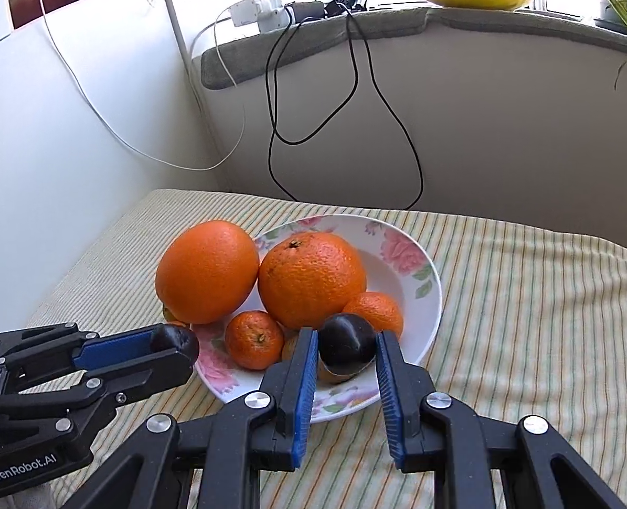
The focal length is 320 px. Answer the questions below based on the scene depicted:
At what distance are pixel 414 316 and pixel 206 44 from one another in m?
0.64

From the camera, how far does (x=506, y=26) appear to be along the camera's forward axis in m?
0.26

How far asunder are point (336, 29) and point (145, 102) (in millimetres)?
360

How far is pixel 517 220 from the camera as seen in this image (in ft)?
1.44

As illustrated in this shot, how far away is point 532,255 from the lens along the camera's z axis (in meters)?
0.23

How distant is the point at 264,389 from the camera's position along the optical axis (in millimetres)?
88

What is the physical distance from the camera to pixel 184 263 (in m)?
0.19

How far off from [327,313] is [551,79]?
390 mm

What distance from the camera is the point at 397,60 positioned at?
36.8 centimetres

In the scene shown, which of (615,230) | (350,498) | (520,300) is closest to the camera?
(350,498)

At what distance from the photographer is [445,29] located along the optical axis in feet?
1.01

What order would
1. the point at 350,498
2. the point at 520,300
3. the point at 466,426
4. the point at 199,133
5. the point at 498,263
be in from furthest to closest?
the point at 199,133 → the point at 498,263 → the point at 520,300 → the point at 350,498 → the point at 466,426

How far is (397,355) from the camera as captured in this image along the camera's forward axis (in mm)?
99

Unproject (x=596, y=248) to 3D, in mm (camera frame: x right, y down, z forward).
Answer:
(246, -6, 203)

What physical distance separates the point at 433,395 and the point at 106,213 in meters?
0.56

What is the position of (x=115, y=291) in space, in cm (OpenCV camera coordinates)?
(-24.1, 4.3, 33.7)

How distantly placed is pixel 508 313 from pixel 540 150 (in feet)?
0.96

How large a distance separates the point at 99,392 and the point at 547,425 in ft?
0.51

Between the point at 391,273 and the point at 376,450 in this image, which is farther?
the point at 391,273

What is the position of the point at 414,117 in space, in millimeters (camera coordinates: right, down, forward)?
(141, -198, 416)

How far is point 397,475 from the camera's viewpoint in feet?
0.47

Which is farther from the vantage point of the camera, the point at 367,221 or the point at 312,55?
the point at 312,55

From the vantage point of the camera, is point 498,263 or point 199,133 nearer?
point 498,263
